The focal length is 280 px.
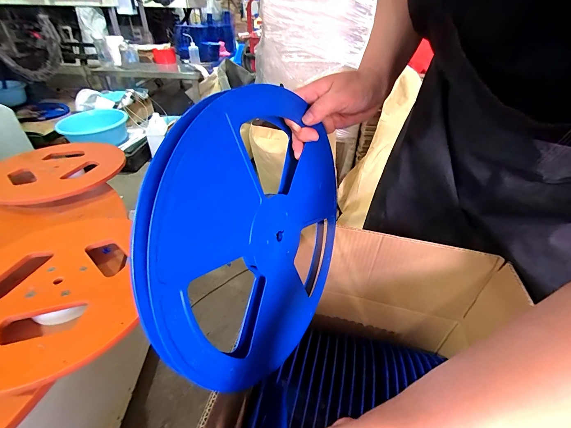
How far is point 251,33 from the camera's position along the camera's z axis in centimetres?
131.2

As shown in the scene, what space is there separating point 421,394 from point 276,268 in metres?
0.183

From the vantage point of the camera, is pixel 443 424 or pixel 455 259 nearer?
pixel 443 424

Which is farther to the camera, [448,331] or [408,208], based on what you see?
[448,331]

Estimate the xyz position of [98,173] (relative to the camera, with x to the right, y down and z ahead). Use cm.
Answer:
(-42.1, -9.1, 62.3)

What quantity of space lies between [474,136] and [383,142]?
720mm

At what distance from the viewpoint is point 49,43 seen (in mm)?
1555

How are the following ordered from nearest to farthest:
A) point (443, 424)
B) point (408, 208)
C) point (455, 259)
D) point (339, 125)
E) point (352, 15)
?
point (443, 424)
point (339, 125)
point (455, 259)
point (408, 208)
point (352, 15)

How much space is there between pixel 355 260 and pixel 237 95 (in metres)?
0.385

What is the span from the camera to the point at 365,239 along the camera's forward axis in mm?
495

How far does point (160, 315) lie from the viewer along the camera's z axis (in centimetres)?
20.5

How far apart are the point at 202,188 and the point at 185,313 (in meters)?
0.103

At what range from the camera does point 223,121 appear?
9.54 inches

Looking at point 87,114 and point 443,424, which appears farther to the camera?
point 87,114

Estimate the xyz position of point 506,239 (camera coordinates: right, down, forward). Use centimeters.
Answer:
(30.0, 3.4, 37.5)

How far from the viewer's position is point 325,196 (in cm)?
42.7

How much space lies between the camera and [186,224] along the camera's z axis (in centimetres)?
22.2

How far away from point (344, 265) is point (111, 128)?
61.24 inches

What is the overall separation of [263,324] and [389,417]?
0.511 feet

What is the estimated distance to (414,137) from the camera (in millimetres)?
470

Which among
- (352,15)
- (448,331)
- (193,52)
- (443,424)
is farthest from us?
(193,52)

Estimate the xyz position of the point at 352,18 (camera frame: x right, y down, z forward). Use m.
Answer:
(0.255, -0.743, 1.053)

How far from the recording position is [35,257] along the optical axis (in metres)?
0.421
